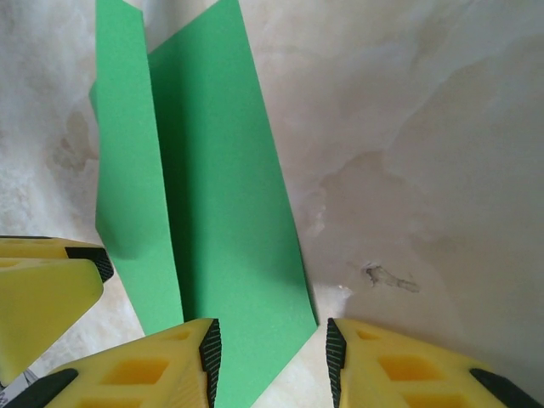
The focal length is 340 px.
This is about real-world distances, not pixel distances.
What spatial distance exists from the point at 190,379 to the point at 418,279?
5.5cm

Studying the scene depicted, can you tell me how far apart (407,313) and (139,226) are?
9.7 centimetres

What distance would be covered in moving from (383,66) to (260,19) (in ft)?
0.11

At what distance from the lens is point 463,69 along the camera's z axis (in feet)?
0.20

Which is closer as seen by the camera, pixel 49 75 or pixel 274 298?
pixel 274 298

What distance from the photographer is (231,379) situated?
141 mm

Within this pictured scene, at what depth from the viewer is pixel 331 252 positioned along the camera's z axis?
90 mm

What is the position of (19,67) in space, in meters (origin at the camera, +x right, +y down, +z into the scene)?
(-0.146, -0.081, 0.190)

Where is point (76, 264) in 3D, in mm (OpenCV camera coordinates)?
(-70, 20, 118)

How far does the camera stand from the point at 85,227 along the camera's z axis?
198 mm

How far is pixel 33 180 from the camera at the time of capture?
0.24 meters

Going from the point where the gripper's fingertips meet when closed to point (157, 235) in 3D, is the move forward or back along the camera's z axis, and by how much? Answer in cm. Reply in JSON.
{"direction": "forward", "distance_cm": 3.1}

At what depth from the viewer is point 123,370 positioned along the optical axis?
69 mm

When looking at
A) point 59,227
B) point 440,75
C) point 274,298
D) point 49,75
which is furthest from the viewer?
point 59,227

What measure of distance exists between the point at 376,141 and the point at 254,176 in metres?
0.04

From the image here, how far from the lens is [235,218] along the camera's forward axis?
110mm

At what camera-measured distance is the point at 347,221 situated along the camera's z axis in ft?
0.28

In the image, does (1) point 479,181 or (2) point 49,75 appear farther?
(2) point 49,75

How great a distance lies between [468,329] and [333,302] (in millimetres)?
34

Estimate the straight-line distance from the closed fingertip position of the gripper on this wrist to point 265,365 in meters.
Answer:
0.04

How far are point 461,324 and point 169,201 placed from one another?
0.10 m

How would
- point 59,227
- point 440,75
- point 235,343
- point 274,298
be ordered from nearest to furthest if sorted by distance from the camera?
point 440,75, point 274,298, point 235,343, point 59,227

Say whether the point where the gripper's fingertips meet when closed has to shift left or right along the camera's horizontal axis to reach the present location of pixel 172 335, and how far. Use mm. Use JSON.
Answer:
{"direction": "left", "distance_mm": 24}

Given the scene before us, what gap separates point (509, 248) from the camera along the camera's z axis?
0.207 feet

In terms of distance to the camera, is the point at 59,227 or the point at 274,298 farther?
the point at 59,227

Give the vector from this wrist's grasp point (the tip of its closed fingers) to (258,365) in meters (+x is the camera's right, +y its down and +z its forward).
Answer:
(-0.006, 0.025, 0.033)

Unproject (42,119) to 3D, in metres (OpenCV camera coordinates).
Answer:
(-0.133, -0.051, 0.191)
